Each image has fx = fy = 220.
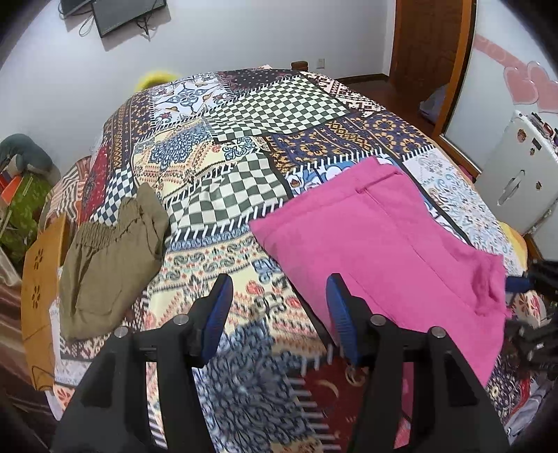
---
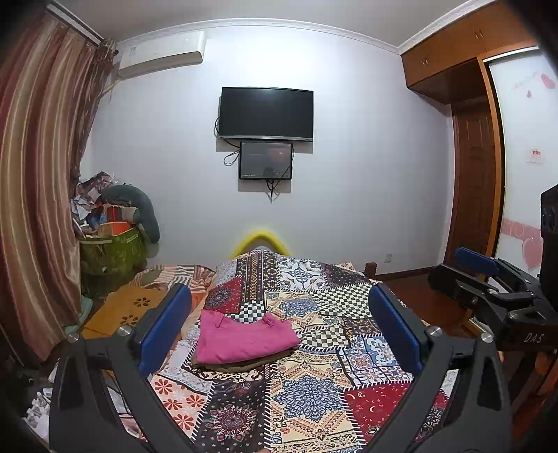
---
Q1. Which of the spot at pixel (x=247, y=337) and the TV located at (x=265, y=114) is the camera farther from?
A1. The TV located at (x=265, y=114)

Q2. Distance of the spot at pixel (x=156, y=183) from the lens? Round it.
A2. 153 cm

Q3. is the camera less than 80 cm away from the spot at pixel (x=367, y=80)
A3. No

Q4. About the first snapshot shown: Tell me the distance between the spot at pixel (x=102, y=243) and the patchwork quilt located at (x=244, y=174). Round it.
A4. 26 cm

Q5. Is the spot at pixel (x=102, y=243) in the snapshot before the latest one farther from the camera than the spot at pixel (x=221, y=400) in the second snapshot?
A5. No

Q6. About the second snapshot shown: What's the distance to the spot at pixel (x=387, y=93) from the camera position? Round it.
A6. 161 cm

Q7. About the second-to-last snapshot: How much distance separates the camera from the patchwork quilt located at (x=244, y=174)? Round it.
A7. 27 cm

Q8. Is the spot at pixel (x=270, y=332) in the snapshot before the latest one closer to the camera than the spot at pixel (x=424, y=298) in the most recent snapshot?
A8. Yes

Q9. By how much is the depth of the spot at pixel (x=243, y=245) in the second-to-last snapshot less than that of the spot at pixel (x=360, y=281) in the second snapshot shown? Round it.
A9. 63 cm

